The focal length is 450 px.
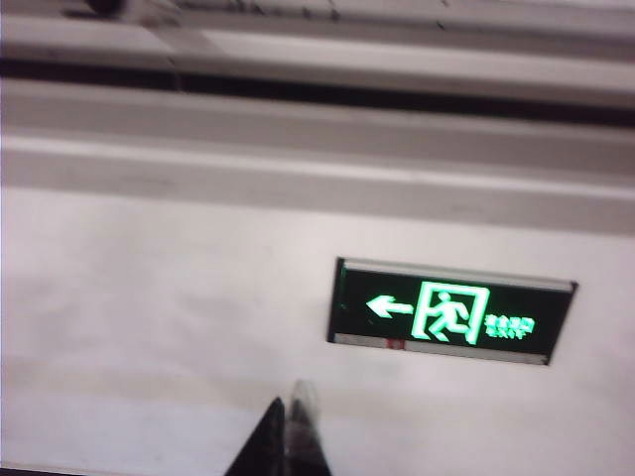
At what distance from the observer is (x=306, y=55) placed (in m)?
0.28

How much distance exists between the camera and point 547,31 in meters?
0.29

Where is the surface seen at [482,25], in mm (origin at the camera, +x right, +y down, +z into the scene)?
(102, -136, 291)

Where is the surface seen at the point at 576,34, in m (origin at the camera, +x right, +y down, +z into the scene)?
(0.162, -0.130, 0.289)

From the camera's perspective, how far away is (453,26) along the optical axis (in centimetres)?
29.2

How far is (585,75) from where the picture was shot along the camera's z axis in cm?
27.0

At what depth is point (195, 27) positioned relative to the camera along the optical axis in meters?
0.28

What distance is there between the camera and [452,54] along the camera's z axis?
0.27 metres

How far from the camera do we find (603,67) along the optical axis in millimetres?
264

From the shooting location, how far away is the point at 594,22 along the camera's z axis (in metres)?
0.29

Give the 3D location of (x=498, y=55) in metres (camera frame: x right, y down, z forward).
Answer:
(0.105, -0.109, 0.272)

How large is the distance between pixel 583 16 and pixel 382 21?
0.13 meters

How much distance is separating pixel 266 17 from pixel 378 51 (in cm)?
7.8

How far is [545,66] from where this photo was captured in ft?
0.89
